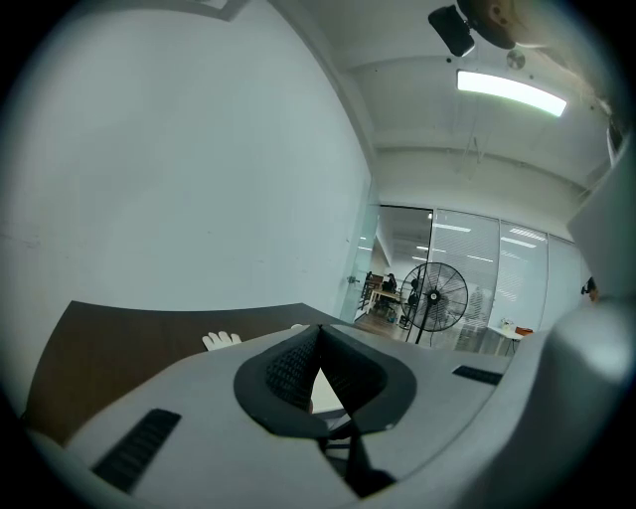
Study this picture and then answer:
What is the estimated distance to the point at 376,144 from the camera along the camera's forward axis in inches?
98.41

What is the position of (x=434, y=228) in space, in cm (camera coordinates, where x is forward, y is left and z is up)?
(223.3, -200.7, 45.2)

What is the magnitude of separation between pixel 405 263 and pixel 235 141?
3.880 m

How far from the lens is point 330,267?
1.494 m

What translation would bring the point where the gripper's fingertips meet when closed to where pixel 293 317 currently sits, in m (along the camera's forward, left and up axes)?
(0.692, 0.156, -0.307)

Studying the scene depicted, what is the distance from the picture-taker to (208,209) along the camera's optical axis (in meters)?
0.490

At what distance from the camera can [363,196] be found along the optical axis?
198.4 cm

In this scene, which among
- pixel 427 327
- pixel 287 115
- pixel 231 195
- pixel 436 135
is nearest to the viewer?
pixel 231 195

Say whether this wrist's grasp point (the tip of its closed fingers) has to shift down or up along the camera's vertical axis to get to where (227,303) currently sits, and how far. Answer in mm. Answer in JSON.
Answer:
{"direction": "down", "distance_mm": 180}

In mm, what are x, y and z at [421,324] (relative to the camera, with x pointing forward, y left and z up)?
(1669, -1358, -945)

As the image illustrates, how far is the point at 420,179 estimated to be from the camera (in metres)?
2.401

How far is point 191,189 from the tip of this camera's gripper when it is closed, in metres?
0.632

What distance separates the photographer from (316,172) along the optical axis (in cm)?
101.5

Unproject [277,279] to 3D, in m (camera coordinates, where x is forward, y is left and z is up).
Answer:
(0.886, 0.257, -0.158)

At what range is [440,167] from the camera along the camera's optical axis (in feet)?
7.302

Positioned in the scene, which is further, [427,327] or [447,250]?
[447,250]

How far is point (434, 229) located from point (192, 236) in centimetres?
307.5

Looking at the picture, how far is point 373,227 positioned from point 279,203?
204.4cm

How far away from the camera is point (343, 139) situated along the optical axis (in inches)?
48.93

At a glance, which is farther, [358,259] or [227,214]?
[358,259]

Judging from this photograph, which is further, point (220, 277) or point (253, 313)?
point (253, 313)

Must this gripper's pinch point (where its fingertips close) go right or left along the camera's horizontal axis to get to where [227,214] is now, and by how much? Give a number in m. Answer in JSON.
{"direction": "left", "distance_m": 0.398}

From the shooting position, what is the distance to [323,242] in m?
1.281

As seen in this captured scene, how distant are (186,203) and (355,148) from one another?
5.738 feet

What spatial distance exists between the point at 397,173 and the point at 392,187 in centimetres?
34.0

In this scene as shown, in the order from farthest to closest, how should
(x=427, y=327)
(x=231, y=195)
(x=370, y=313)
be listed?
(x=370, y=313), (x=427, y=327), (x=231, y=195)

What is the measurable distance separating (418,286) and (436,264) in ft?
1.437
